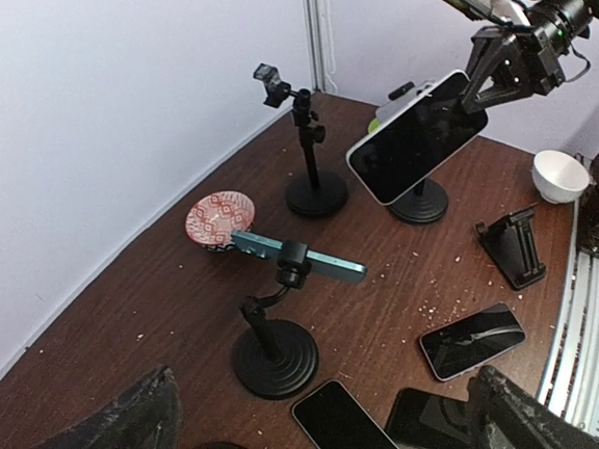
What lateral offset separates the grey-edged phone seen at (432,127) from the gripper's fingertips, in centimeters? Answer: 10.4cm right
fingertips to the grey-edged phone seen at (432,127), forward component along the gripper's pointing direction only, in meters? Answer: ~0.264m
